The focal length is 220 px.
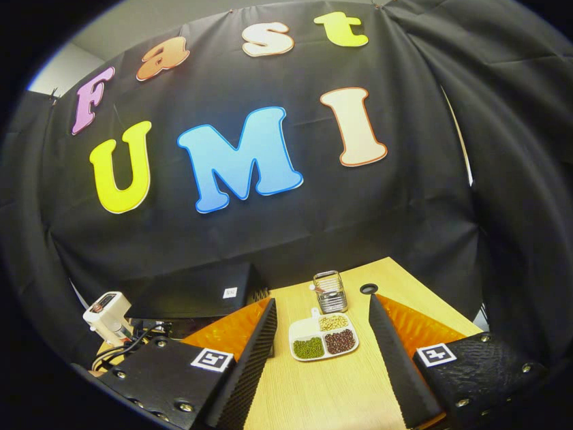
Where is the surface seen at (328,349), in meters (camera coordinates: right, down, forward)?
(0.079, 0.335, 0.386)

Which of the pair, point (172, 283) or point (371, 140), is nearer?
point (172, 283)

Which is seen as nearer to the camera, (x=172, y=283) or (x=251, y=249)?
(x=172, y=283)

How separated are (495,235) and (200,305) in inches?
33.53

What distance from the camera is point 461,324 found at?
1.008ft

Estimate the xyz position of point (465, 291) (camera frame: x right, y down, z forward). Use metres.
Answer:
(0.663, 0.345, 0.577)

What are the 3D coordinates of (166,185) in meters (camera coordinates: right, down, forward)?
(-0.390, -0.104, 0.624)

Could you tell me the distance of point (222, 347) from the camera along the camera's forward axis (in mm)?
85

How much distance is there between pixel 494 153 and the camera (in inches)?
15.35

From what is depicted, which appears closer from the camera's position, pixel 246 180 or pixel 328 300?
pixel 328 300

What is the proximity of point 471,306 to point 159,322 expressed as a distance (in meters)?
1.047

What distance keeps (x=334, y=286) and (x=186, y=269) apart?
19.54 inches

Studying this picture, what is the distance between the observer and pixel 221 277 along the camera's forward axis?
508 mm

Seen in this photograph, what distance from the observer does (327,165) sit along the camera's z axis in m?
0.646

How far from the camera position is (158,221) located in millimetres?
643

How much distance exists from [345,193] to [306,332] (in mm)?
475

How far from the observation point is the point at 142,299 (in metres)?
0.447

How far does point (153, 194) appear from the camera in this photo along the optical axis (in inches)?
24.54

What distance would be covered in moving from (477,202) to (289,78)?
78.5 cm

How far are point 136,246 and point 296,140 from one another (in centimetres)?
68.7

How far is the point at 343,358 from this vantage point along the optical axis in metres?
0.360
